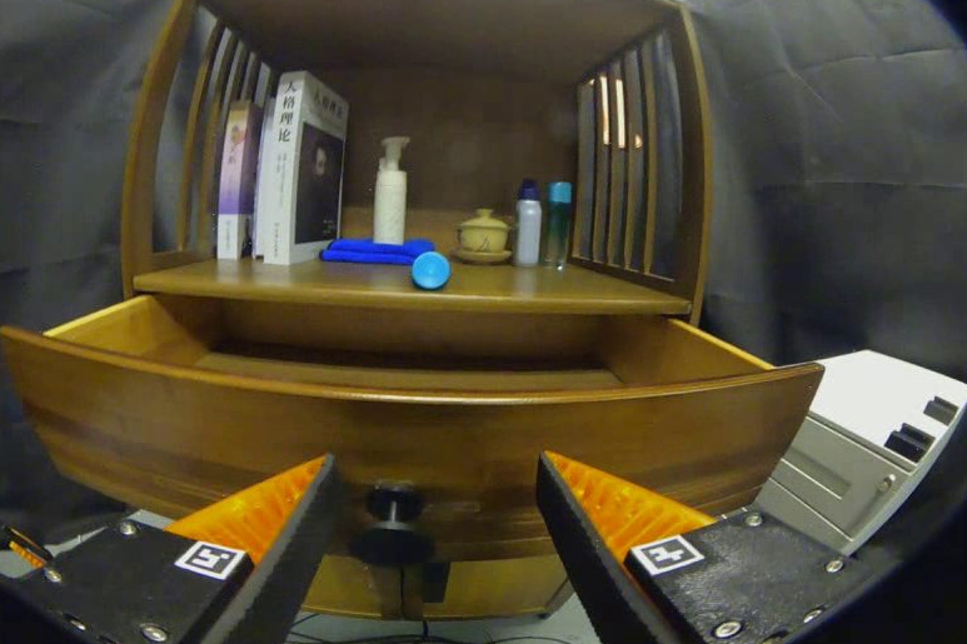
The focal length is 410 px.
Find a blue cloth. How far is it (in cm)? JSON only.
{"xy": [353, 249], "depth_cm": 51.4}
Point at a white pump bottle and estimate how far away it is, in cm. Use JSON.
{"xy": [392, 176], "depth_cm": 54.2}
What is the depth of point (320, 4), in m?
0.360
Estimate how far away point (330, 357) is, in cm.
46.9
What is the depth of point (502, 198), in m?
0.664
